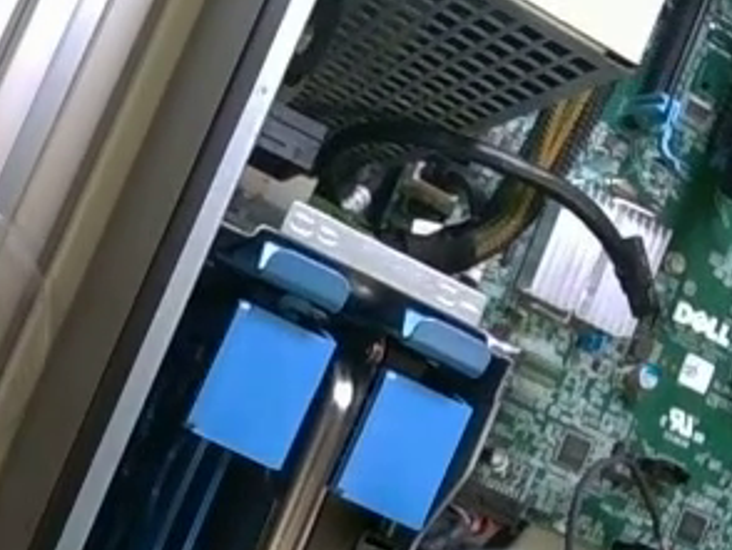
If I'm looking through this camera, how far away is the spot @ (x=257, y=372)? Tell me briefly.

18.2 cm from the camera.

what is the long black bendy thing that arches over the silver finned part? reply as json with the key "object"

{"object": "cable"}

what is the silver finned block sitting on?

the green circuit board

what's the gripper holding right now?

nothing that can be seen

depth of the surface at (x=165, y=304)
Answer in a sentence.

I'd say 16.3 cm.

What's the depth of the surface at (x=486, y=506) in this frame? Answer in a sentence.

The camera is 34.5 cm from the surface at (x=486, y=506).

